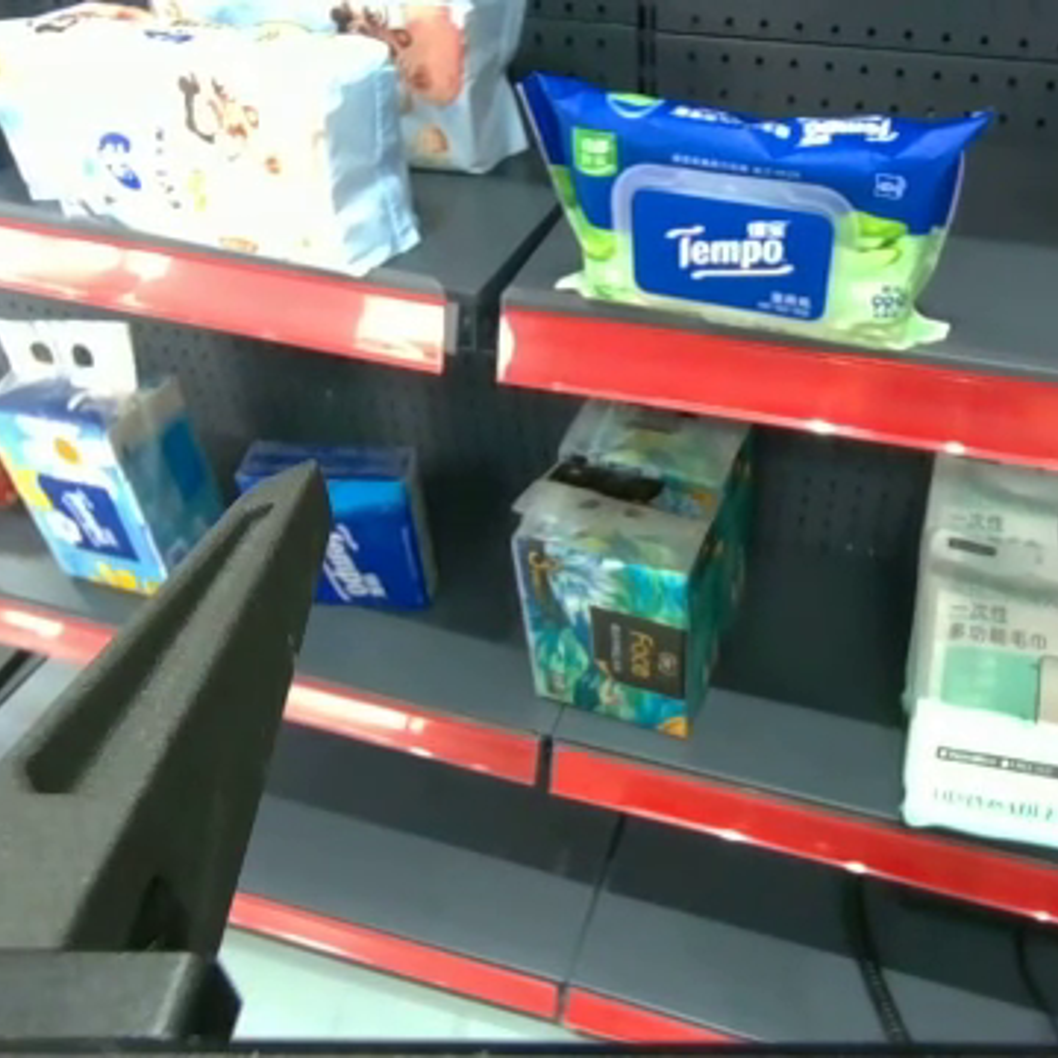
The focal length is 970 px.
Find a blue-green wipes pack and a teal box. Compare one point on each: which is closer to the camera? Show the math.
Blue-green wipes pack: at (756, 192), depth ≈ 42.5 cm
Teal box: at (636, 559), depth ≈ 65.7 cm
Depths: 42.5 < 65.7
Closer: blue-green wipes pack
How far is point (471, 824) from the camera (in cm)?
108.0
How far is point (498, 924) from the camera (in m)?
1.006
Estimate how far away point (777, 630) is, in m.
0.854
